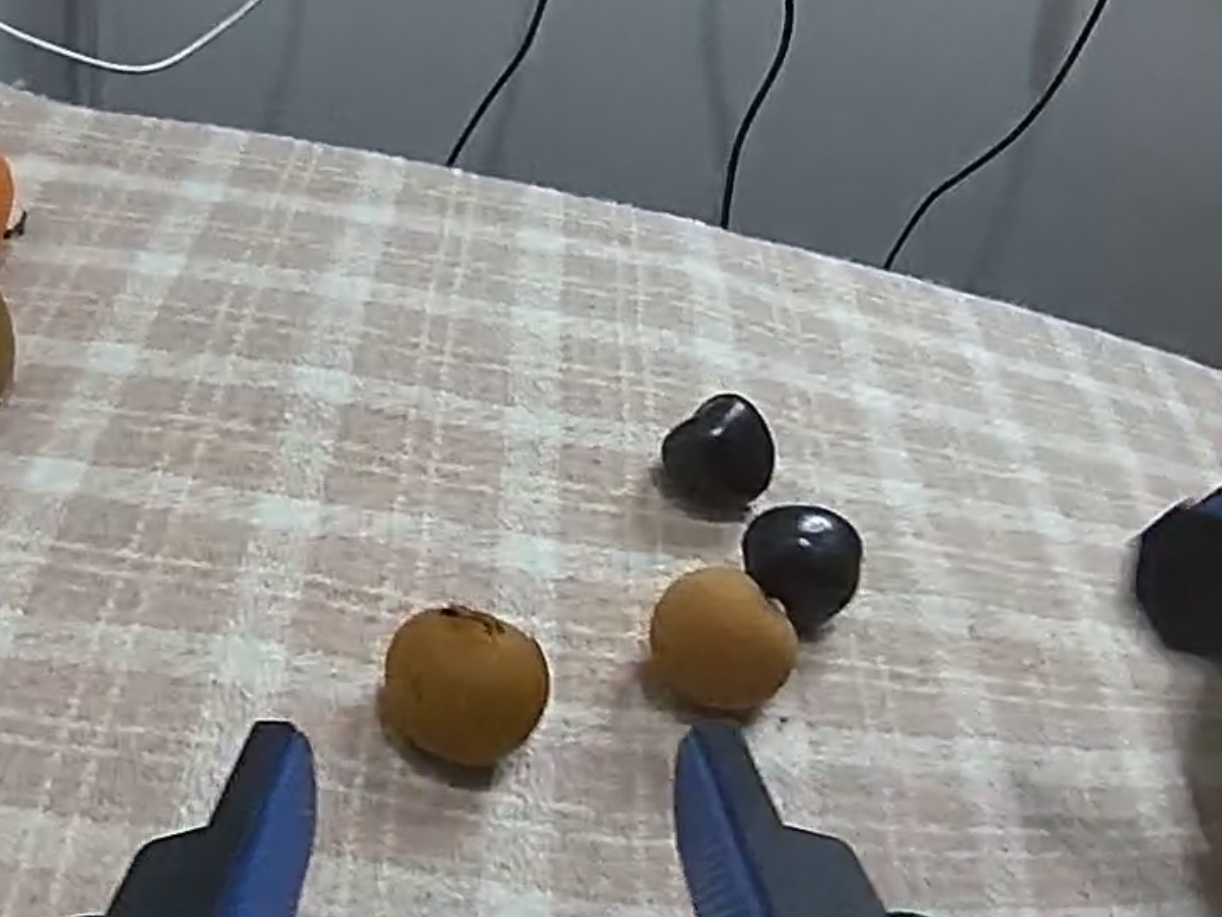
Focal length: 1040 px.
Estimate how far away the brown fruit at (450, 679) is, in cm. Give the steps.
Actual size ≈ 2.7 cm
Endpoints: (386, 649), (538, 721)
Apparent size = √((538 - 386)² + (721 - 649)²) = 168 px
Depth = focal length × actual size / apparent size = 1040 × 2.7 / 168 = 16.7 cm
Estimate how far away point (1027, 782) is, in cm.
19.3
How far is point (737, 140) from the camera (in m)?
0.50
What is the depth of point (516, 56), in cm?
47.1
